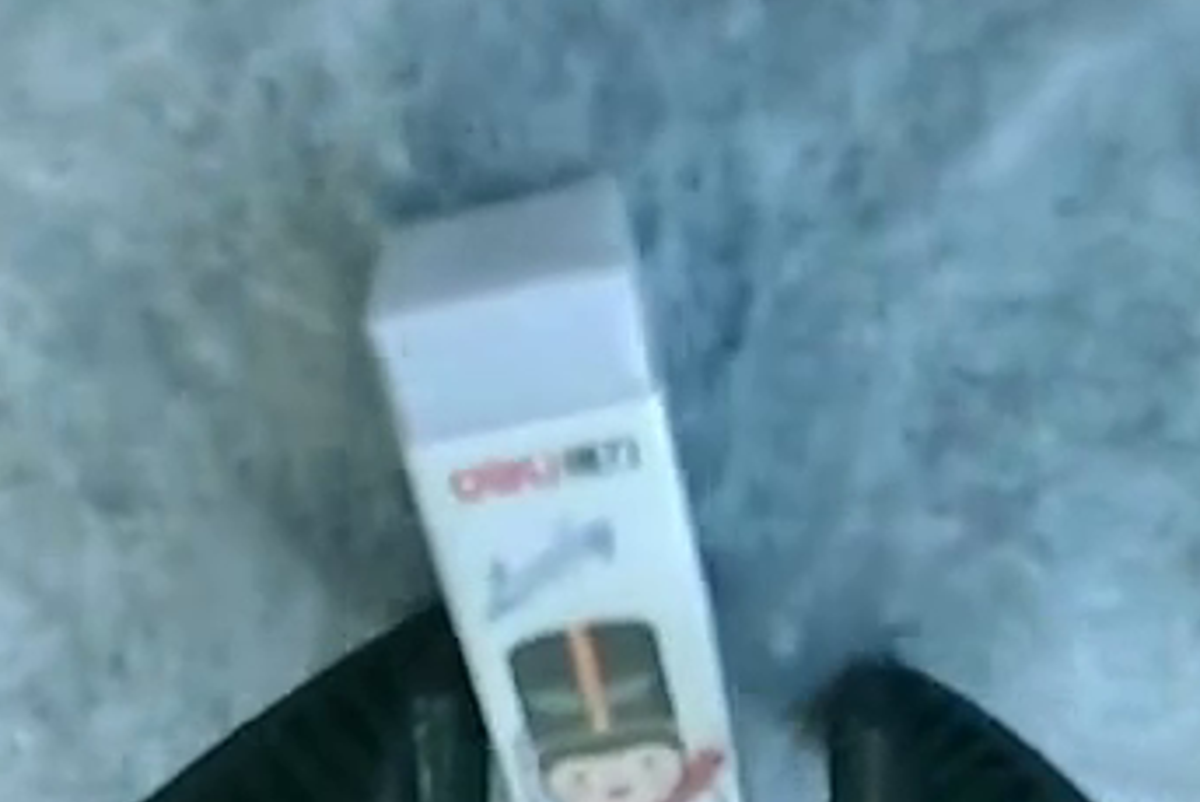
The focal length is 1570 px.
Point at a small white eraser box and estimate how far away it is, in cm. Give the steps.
Location: (572, 607)
Edge pixels: (458, 638), (705, 586)
Size in the image = √((705 − 458)² + (638 − 586)²) = 252 px
Physical size ≈ 1.7 cm
Depth = focal length × physical size ÷ size in the image = 1570 × 1.7 ÷ 252 = 10.6 cm
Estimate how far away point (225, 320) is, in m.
0.109
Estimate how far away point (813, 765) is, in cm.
12.9
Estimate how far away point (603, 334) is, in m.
0.094
